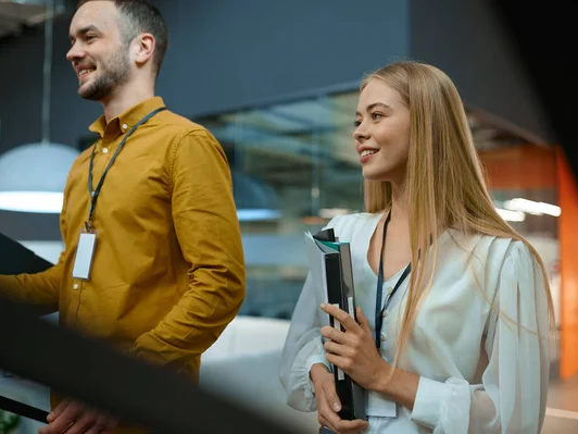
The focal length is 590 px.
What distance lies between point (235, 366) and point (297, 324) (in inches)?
48.5

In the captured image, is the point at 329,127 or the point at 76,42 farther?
the point at 329,127

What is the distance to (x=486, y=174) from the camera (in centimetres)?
139

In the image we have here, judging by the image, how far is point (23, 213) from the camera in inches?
230

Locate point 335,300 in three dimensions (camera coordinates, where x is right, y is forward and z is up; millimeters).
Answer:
(79, 1018, -144)

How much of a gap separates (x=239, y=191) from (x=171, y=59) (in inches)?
55.7

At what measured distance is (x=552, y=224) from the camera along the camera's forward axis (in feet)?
19.4

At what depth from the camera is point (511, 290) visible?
3.43ft

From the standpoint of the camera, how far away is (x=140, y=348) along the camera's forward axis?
1030 millimetres

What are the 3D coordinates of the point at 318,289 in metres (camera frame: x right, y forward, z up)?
(0.05, 1.06, -0.13)

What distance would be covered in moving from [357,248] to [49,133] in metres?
5.20

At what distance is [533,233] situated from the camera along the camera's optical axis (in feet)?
18.1

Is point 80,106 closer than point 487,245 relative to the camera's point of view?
No

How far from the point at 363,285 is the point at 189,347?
365 mm

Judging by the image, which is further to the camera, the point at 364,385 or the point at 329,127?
the point at 329,127

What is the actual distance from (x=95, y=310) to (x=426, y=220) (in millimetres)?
686

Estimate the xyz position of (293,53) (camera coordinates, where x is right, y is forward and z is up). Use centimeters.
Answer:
(4, 454, 125)

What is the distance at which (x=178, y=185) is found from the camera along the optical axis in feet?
3.97

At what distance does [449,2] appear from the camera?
4.40m

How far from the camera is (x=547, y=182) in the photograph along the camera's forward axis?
592 cm

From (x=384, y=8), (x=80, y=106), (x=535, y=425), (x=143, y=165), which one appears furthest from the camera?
(x=80, y=106)

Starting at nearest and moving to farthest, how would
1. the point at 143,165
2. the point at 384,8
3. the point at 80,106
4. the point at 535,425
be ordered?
the point at 535,425
the point at 143,165
the point at 384,8
the point at 80,106

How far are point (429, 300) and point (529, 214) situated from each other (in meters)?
4.86
